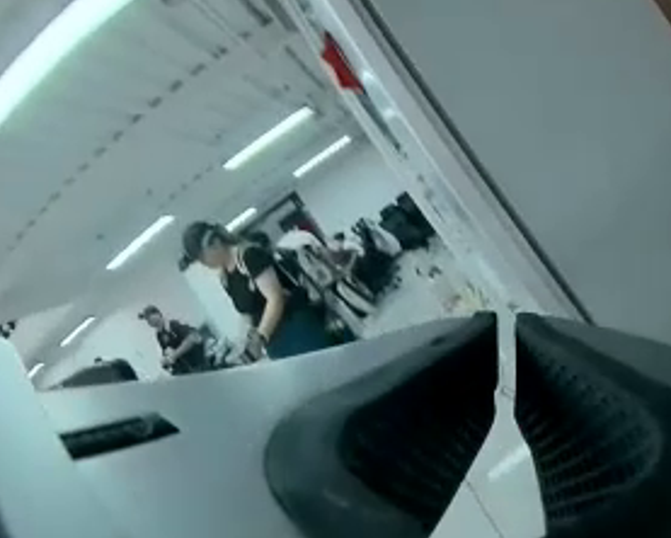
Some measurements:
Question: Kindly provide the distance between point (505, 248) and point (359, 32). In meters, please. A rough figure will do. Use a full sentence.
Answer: The real-world distance between point (505, 248) and point (359, 32) is approximately 0.39 m.

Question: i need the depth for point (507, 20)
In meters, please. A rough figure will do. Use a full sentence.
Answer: The estimated depth of point (507, 20) from the camera is 0.43 m.

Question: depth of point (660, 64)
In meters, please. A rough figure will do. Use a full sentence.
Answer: From the viewpoint of this photo, point (660, 64) is 0.38 m away.

